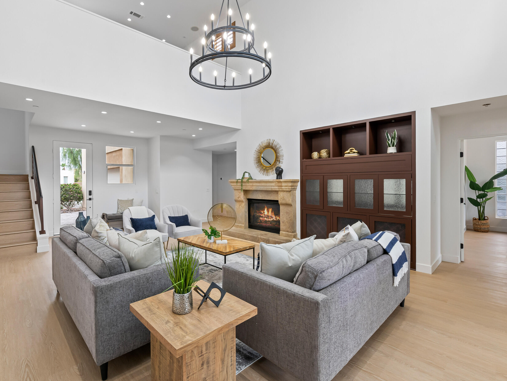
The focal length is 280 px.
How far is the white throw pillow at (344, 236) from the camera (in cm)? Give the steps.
Edges: (336, 244), (355, 231)
True size ≈ 19.5 cm
Size in the image = √((355 - 336)² + (244 - 231)²) = 23 px
Depth = focal length × true size / size in the image = 280 × 19.5 / 23 = 237.4 cm
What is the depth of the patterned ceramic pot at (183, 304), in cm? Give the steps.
Edges: (182, 293), (182, 314)
True size ≈ 11.5 cm
Size in the image = 314 - 293 = 21 px
Depth = focal length × true size / size in the image = 280 × 11.5 / 21 = 153.3 cm
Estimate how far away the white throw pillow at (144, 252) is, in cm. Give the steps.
Edges: (119, 249), (163, 249)
True size ≈ 33.9 cm
Size in the image = 163 - 119 = 44 px
Depth = focal length × true size / size in the image = 280 × 33.9 / 44 = 215.7 cm
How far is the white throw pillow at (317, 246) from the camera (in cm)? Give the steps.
Edges: (291, 241), (335, 240)
True size ≈ 36.3 cm
Size in the image = √((335 - 291)² + (241 - 240)²) = 44 px
Depth = focal length × true size / size in the image = 280 × 36.3 / 44 = 231.0 cm
